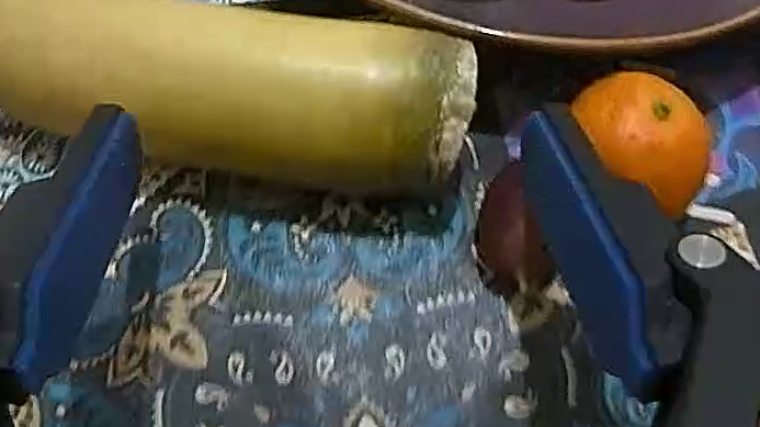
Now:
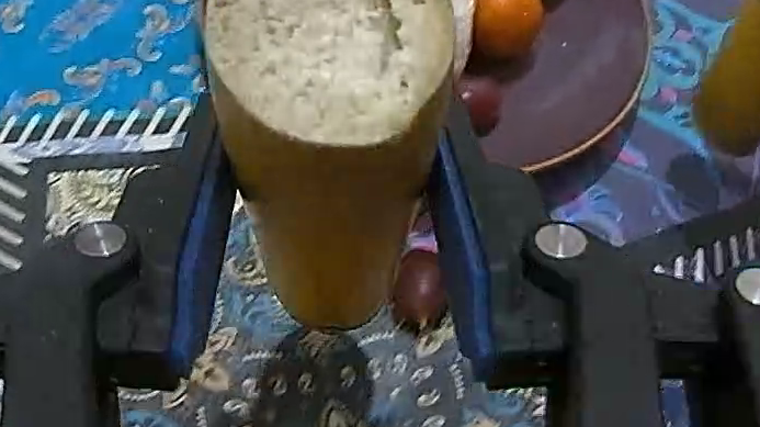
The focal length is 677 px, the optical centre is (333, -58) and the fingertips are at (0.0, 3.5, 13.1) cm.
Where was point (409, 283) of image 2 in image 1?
[500, 220]
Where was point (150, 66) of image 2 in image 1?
out of view
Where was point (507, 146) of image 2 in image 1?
[650, 8]
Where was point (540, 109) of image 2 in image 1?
out of view
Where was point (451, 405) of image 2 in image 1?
[555, 418]
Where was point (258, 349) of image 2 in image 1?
[258, 306]
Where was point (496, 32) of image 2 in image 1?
out of view
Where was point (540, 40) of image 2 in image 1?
out of view
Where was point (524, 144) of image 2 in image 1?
[674, 5]
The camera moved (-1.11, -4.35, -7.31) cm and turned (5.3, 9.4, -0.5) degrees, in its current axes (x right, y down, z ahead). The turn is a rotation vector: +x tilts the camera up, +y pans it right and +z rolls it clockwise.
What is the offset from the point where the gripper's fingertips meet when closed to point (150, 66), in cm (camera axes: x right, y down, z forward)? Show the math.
In image 1: out of view, so can't triangulate
Depth ≈ 27.0 cm
Right of the camera ≈ -7.6 cm
Down from the camera ≈ 5.1 cm
From the fingertips = (right, down, depth) - fingertips = (-7.6, 5.1, 27.0) - (0.0, 3.5, 13.1) = (-7.6, 1.6, 13.9) cm
Would closing now pinch that exact spot? no
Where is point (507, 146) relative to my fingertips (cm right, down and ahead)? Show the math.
In image 1: (650, 8)
Lens distortion: too large to triangulate
Depth ≈ 23.2 cm
Right of the camera ≈ 6.3 cm
Down from the camera ≈ 7.4 cm
From the fingertips = (right, down, depth) - fingertips = (6.3, 7.4, 23.2) - (0.0, 3.5, 13.1) = (6.3, 3.9, 10.1) cm
Would closing now pinch that exact spot? no
